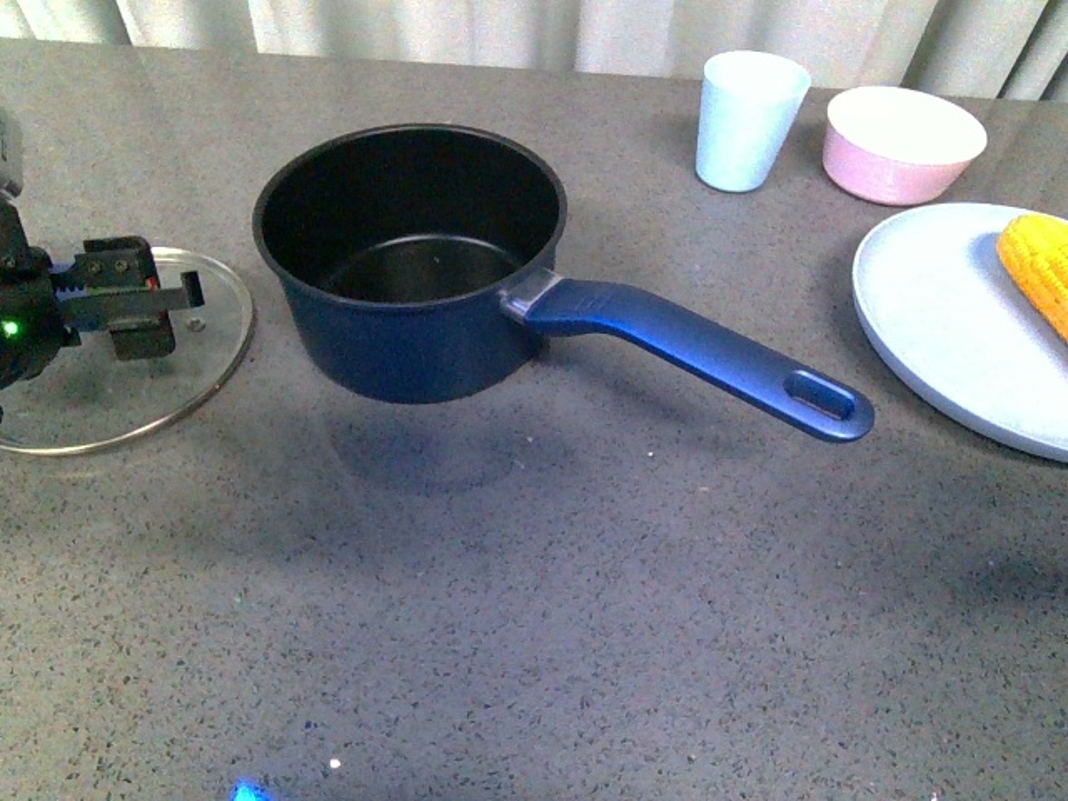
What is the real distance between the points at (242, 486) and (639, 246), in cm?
31.8
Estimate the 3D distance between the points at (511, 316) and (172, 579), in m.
0.212
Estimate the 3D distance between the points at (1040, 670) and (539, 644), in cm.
22.9
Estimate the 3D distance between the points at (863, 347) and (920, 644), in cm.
18.5
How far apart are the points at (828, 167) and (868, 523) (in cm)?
34.2
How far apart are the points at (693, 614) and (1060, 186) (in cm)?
54.4
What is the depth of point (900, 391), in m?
0.403
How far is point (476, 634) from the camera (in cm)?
30.1
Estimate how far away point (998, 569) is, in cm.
32.8
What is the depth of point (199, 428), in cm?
37.0
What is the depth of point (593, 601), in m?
0.311
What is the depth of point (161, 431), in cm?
36.6
